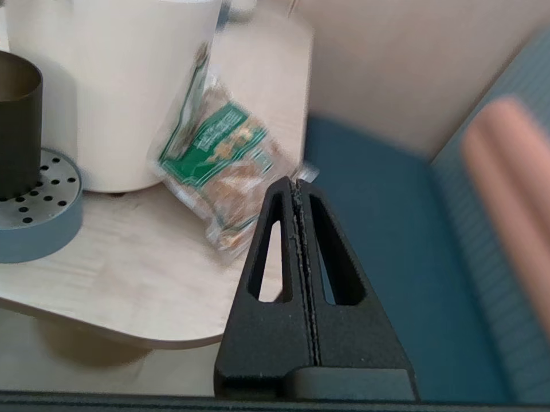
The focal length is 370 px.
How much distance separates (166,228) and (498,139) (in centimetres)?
99.9

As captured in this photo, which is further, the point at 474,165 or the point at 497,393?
the point at 474,165

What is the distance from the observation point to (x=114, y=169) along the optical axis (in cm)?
38.6

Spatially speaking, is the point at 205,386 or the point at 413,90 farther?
the point at 413,90

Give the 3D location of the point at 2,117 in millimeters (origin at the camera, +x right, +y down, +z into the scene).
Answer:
(-206, -67, 265)

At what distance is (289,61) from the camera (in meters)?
0.89

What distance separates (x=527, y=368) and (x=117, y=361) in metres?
0.93

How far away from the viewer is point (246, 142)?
18.05 inches

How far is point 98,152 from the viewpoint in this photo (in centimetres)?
36.9

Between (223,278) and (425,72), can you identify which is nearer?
(223,278)

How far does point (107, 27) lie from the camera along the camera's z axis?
0.29m

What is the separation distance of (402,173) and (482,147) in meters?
0.24

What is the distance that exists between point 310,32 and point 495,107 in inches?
23.32

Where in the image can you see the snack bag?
(217, 155)

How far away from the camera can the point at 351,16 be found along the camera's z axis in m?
1.14

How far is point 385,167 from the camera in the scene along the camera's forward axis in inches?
47.99

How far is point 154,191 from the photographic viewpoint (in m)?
0.44

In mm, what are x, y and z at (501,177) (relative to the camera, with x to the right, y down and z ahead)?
(598, -76, 988)
